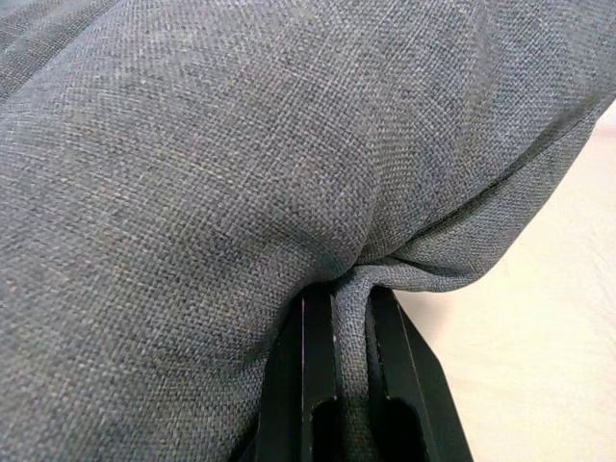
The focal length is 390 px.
Query: depth of pixel (438, 235)
Round it.
Result: Around 10 centimetres.
Query: Work out whether pixel (497, 51) or pixel (159, 189) is the more distant one.
Result: That would be pixel (497, 51).
Query: Guess how far pixel (351, 38) is from the lens. Round it.
Result: Pixel (351, 38) sits about 7 centimetres away.
Query: Estimate the true distance between pixel (497, 51) and pixel (351, 38). Round it.
Result: Somewhere around 4 centimetres.
Query: Estimate how far from the lens pixel (208, 115) is. Round it.
Result: About 6 centimetres.
Query: please estimate depth for pixel (65, 171)
Round it.
Result: Looks like 6 centimetres.
Query: Guess how far pixel (295, 192) is from the lens. Round it.
Result: Approximately 6 centimetres.
Query: Tell me how far it is between pixel (159, 189) and pixel (295, 192). Round it.
Result: approx 2 centimetres
